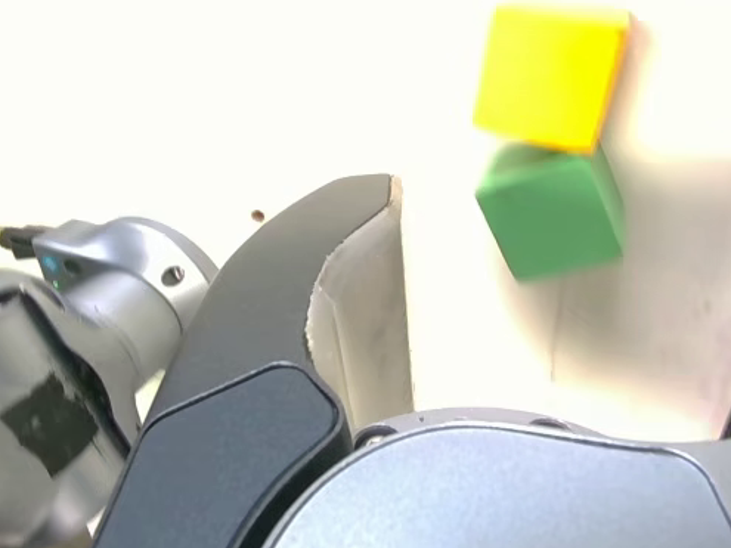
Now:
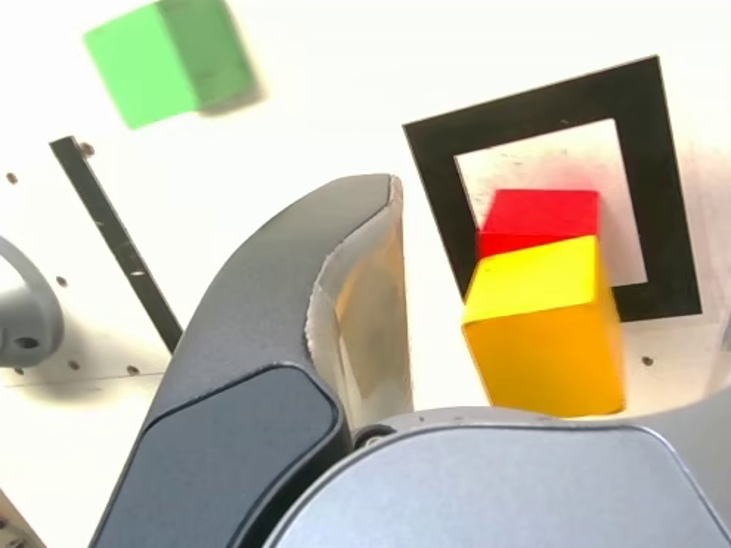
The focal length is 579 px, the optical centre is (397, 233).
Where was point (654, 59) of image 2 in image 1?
out of view
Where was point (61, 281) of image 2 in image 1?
hidden
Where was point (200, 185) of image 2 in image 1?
[491, 313]
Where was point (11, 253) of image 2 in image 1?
[214, 277]
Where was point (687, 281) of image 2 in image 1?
out of view
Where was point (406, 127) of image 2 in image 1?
out of view
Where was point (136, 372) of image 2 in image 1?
hidden
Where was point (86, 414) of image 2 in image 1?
hidden
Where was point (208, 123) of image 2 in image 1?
hidden
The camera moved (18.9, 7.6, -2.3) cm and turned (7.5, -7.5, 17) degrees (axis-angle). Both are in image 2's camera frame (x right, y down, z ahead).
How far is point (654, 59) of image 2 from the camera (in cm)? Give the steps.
Same point in image 1: out of view, so can't triangulate
Depth by eye ≈ 19.7 cm
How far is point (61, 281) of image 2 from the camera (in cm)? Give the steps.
Same point in image 1: hidden, so can't triangulate
Depth by eye ≈ 34.7 cm
